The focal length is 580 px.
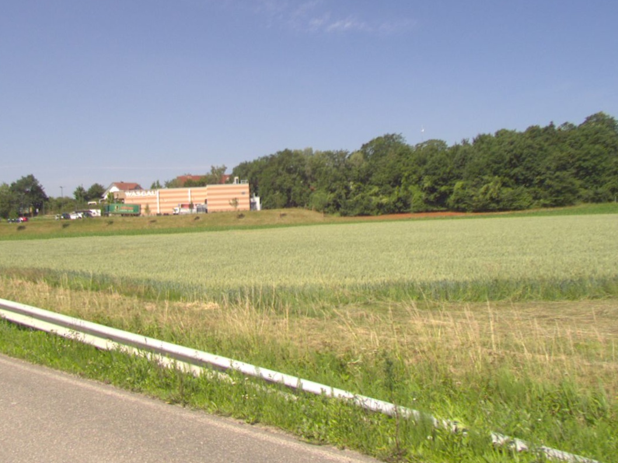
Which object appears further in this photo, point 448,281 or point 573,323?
point 448,281

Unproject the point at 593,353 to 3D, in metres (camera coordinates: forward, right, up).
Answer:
(10.61, 4.68, -1.98)

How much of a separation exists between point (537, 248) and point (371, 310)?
14833 millimetres

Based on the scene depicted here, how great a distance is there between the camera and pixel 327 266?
21.5 m

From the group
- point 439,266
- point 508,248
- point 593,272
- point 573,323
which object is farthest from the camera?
point 508,248

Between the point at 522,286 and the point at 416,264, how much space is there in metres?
4.81

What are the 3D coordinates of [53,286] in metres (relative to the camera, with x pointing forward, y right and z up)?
(21.54, -9.96, -2.07)

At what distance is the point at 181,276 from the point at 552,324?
11.4 meters

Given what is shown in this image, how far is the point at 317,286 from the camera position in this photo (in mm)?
16543

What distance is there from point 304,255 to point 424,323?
15.0 meters

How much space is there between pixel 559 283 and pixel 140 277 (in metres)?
13.6

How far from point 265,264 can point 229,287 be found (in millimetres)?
8013

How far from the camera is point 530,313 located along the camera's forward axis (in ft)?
50.8

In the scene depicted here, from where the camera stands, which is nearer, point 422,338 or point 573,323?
point 422,338

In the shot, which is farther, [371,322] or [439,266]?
[439,266]

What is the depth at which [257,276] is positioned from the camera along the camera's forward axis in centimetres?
1915

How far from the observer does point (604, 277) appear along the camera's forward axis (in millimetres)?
18762

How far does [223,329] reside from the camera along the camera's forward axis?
42.3 feet

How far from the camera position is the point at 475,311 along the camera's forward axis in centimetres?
1576

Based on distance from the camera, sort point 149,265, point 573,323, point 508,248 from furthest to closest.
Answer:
point 508,248
point 149,265
point 573,323

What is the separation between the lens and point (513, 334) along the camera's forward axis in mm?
12675

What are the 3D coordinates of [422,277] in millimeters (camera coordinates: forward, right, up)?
(17816, 3245, -1321)

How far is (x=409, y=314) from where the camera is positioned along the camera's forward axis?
14.8 meters
